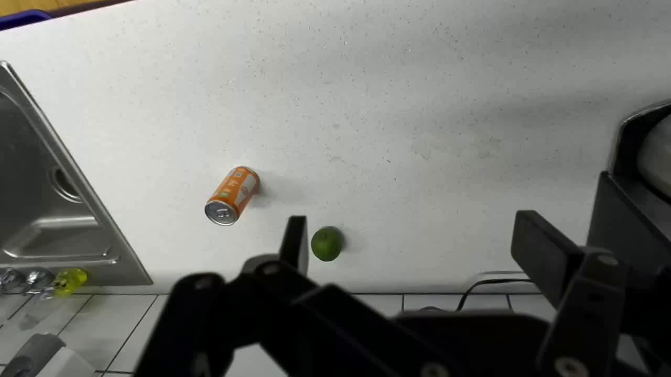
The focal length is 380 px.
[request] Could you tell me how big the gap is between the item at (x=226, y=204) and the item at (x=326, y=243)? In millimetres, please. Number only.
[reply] 134
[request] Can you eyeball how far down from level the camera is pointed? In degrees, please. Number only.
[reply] 54
